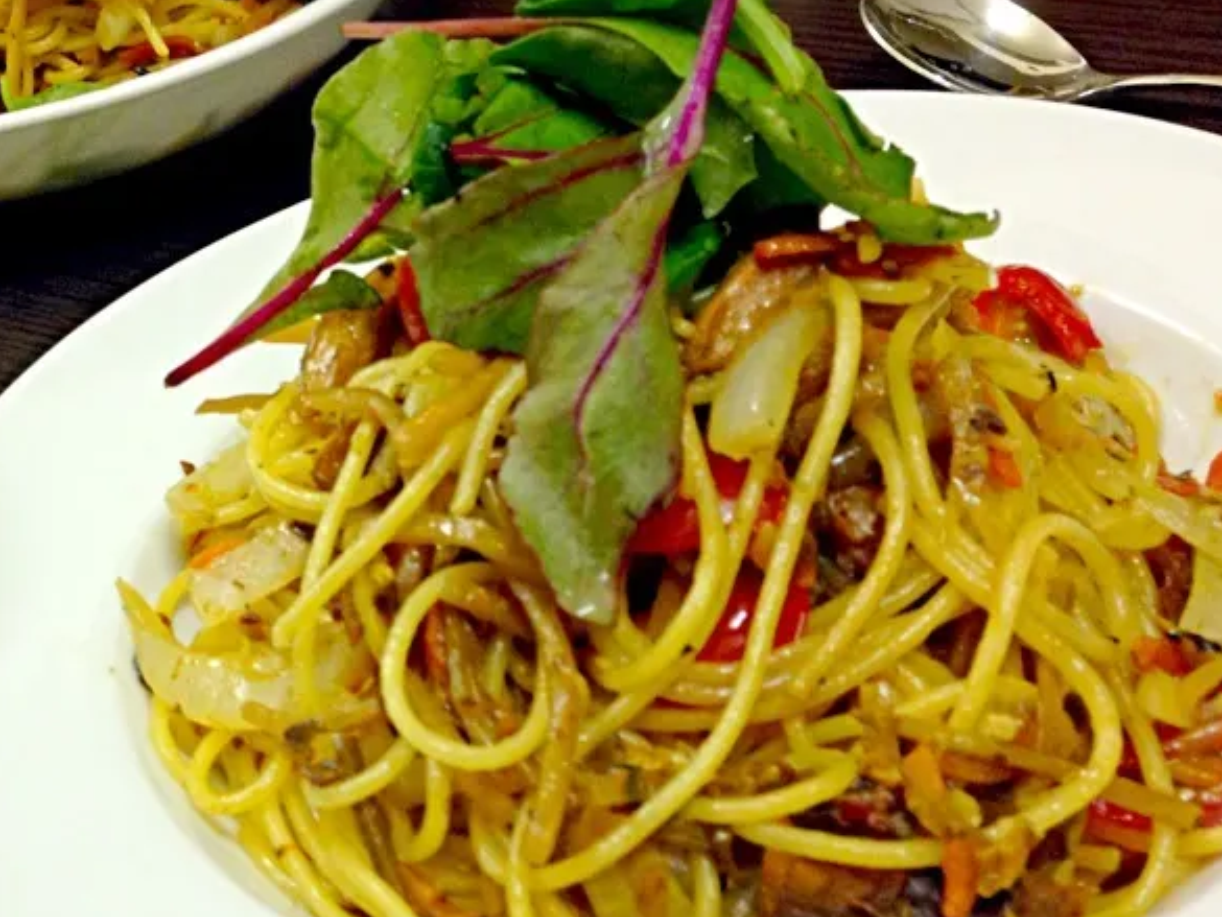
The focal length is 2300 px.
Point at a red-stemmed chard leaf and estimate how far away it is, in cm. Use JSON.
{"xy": [356, 172], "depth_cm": 35.7}
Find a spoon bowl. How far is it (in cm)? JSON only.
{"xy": [974, 38], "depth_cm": 50.2}
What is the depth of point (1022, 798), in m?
0.342
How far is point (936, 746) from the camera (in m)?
0.340
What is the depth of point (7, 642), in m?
0.366
